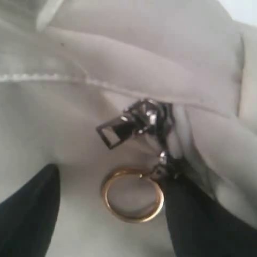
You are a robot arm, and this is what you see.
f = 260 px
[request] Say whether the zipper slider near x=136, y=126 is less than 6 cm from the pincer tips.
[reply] yep
